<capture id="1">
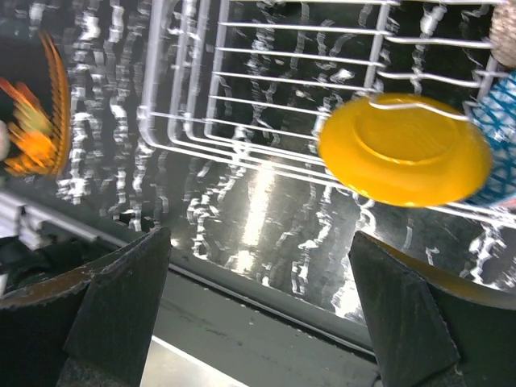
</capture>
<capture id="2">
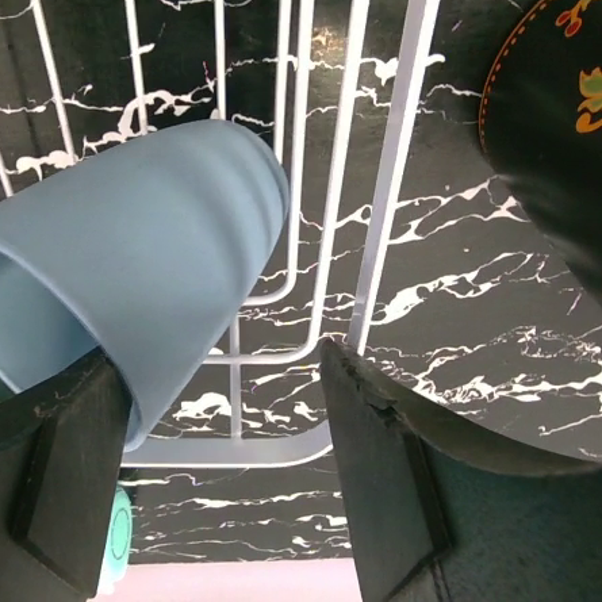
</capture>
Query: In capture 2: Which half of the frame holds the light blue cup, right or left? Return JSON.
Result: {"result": "left"}
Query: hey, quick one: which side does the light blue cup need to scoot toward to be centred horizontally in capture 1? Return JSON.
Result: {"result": "left"}
